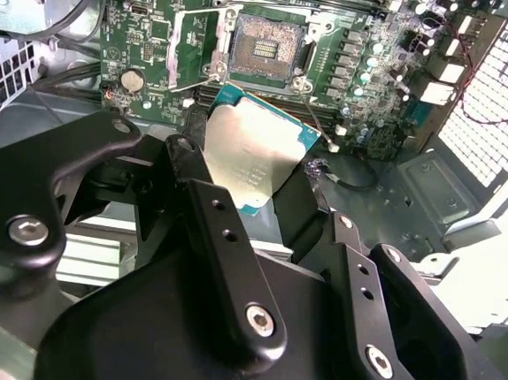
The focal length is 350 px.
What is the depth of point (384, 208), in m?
0.306
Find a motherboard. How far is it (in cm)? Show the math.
Location: (350, 42)
Endpoints: (102, 60), (463, 60)
Size in the image = 463 - 102 = 361 px
True size ≈ 31.0 cm
Distance = focal length × true size / size in the image = 350 × 31.0 / 361 = 30.1 cm
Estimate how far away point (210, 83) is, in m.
0.324
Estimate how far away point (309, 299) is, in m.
0.082
